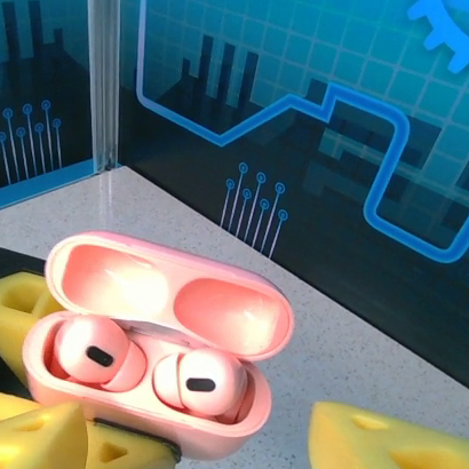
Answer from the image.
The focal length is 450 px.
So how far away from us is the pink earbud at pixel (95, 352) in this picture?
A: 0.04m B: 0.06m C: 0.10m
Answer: C: 0.10m
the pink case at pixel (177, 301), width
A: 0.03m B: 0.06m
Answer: B: 0.06m
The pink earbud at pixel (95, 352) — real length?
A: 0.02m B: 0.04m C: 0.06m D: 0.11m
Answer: A: 0.02m
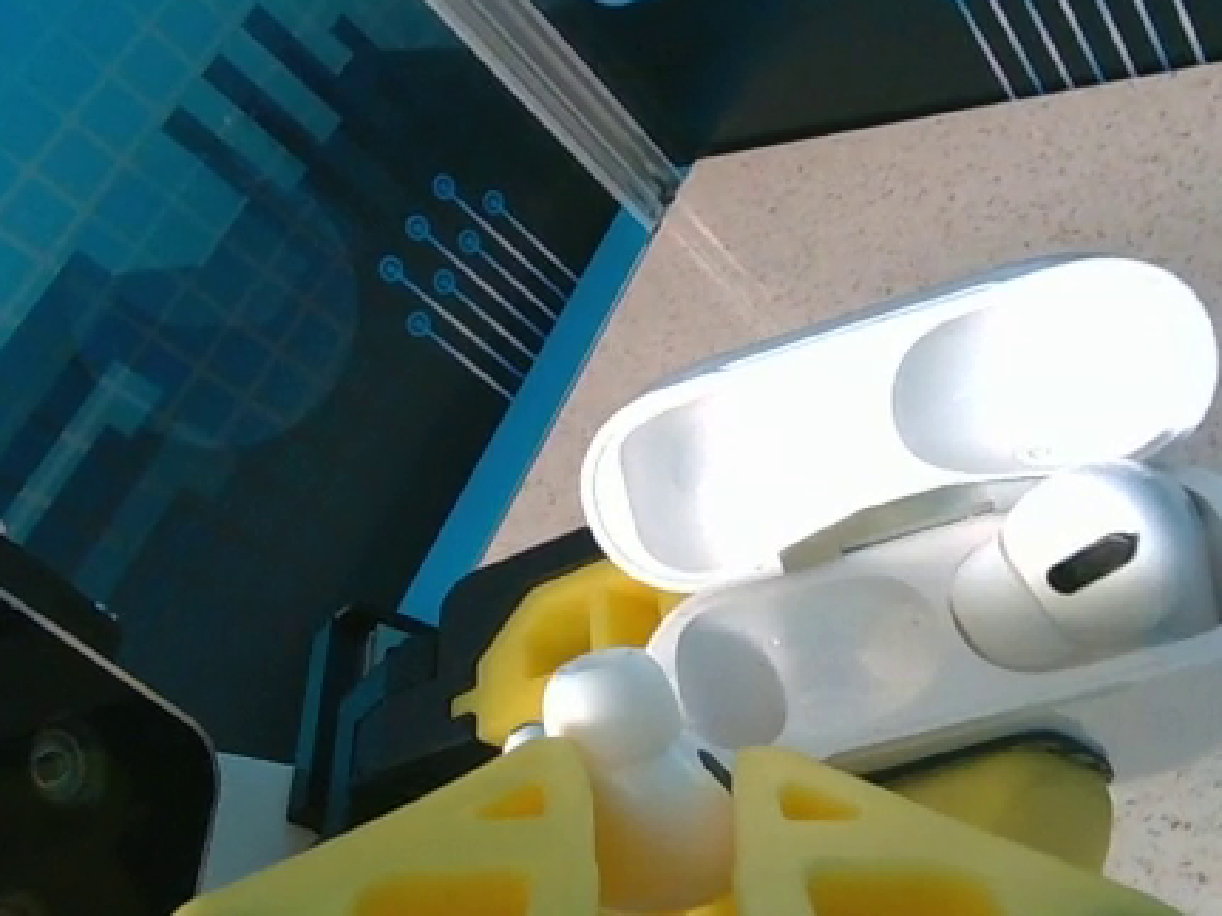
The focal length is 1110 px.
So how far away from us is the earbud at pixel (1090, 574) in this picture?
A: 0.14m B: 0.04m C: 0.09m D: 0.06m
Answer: C: 0.09m
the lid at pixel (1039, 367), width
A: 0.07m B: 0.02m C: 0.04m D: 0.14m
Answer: B: 0.02m
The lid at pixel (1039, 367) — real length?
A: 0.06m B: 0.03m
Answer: A: 0.06m
